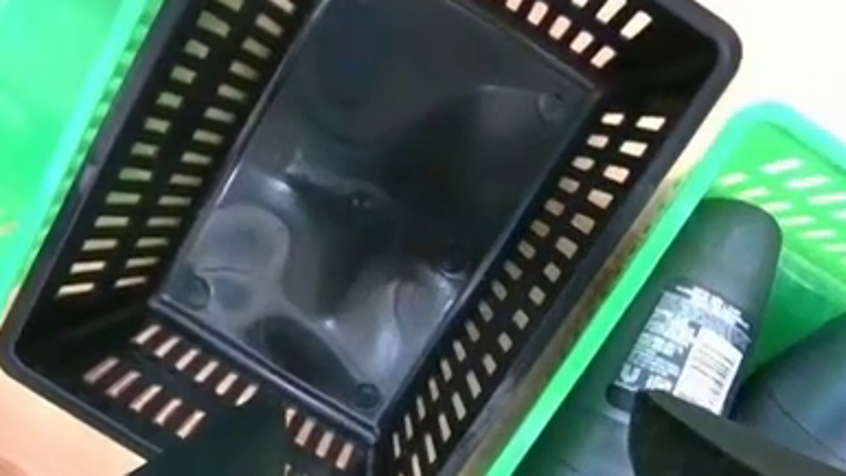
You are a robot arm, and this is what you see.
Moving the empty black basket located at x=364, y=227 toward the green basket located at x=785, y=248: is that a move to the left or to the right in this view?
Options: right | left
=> right
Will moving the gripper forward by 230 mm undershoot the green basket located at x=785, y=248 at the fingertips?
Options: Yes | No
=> No
